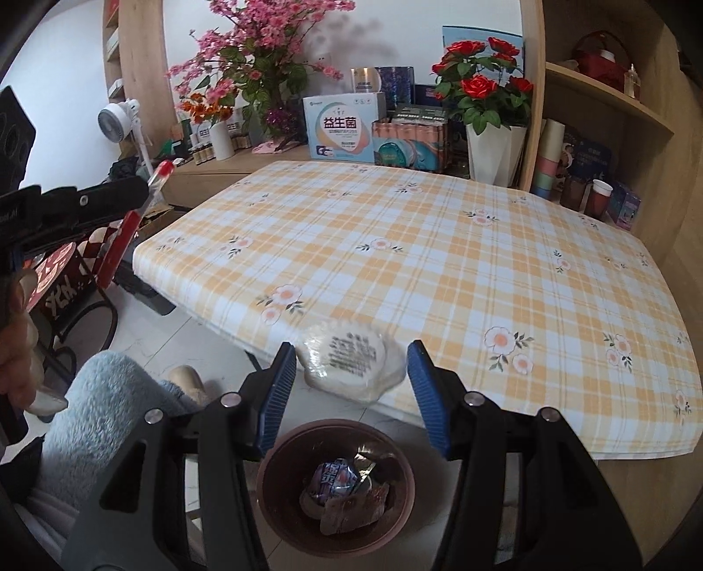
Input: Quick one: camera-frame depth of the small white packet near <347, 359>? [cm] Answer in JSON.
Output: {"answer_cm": 11.5}
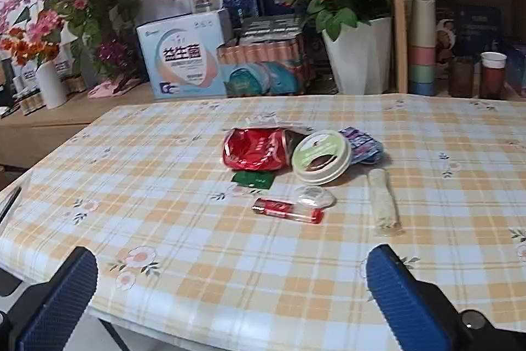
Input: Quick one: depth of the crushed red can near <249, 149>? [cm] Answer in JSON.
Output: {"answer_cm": 50.4}
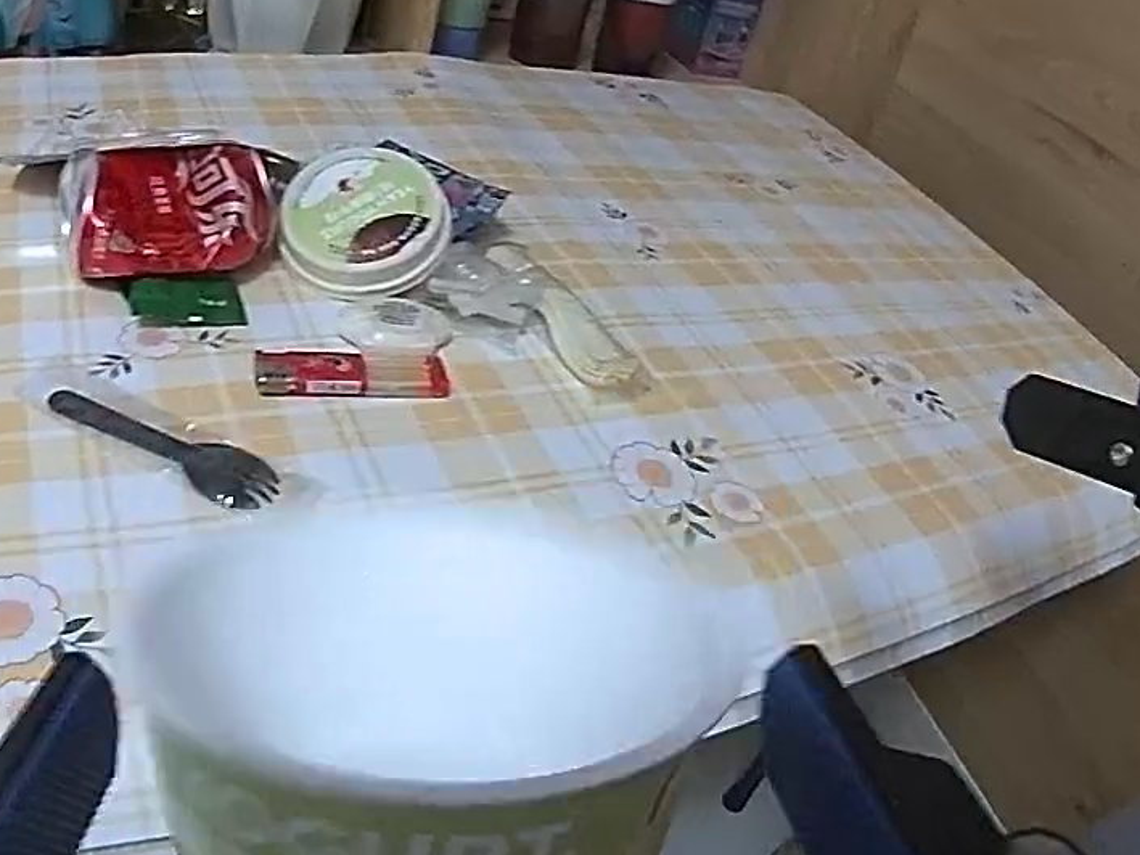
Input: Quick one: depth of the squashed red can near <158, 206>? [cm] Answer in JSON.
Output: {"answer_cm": 46.4}
